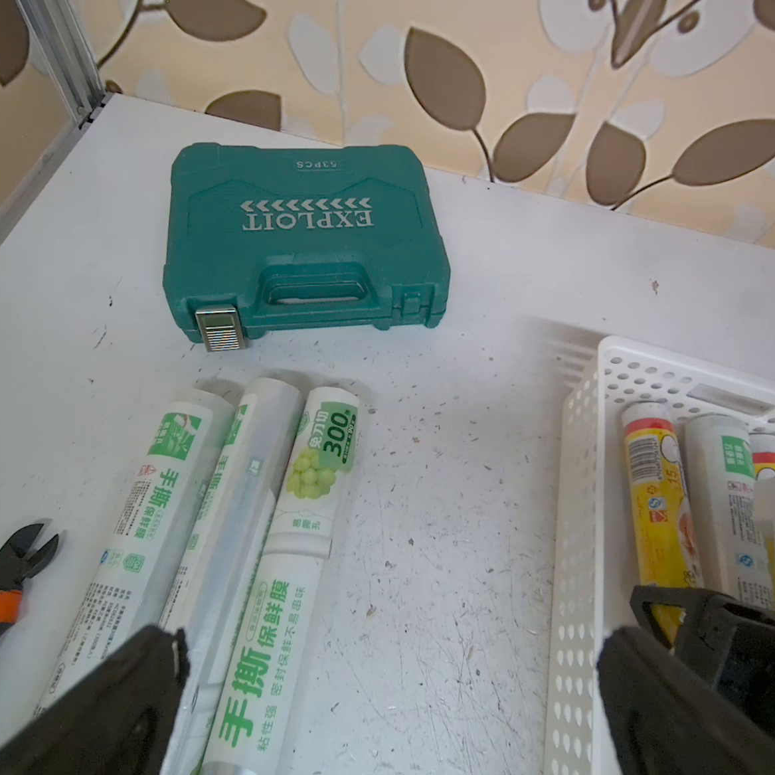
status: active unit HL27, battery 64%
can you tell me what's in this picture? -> a scuffed white tabletop with a green exploit case, some rolls in printed packaging, a white basket holding more rolls, and part of an orange and black tool, all in front of leaf-patterned wallpaper.
Find the depth of the green tool case at x=309, y=242. Use millimetres. Just the number. -> 391
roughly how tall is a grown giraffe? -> about 4.5 to 5.5 metres
How much is the width of the green tool case at x=309, y=242? Use millimetres. Just the number. -> 240
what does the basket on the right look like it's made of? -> plastic
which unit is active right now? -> unit HL27
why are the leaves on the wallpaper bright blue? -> they aren't, they're brown and white
